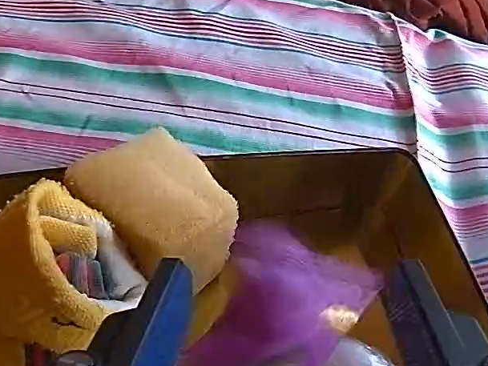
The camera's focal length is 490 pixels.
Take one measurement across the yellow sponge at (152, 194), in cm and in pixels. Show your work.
Physical span ≈ 6.4 cm
Edge pixels: (111, 148), (221, 271)
Apparent span = √((221 − 111)² + (271 − 148)²) = 165 px
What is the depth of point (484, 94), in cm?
36.9
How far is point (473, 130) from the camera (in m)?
0.342
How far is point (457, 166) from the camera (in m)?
0.325
